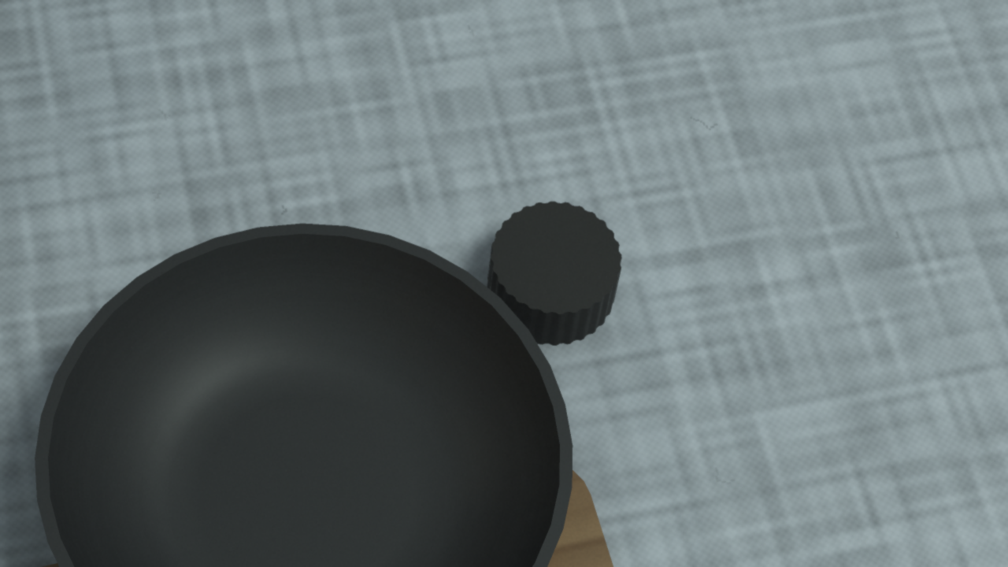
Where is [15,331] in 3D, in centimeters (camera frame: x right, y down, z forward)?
(-12.2, 1.2, 57.5)

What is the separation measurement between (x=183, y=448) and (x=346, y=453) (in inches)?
1.55

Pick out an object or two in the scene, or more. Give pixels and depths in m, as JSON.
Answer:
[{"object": "cap", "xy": [556, 270], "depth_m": 0.576}]

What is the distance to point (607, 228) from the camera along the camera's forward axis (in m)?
0.583

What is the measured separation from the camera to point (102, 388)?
54.6cm

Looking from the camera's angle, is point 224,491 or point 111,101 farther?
point 111,101

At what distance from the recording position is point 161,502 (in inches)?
21.52

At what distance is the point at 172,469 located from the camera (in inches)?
21.73

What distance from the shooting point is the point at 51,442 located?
529 mm

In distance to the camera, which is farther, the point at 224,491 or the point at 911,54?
the point at 911,54

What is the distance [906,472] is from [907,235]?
2.76 inches

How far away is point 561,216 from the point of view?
1.917 feet

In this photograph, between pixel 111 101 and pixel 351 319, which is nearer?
pixel 351 319

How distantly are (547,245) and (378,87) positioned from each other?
0.075 metres

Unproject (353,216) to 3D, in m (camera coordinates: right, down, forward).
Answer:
(-0.039, -0.018, 0.599)

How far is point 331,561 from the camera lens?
543 millimetres

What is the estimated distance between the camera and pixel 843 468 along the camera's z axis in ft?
1.877

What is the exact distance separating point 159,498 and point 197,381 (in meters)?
0.032
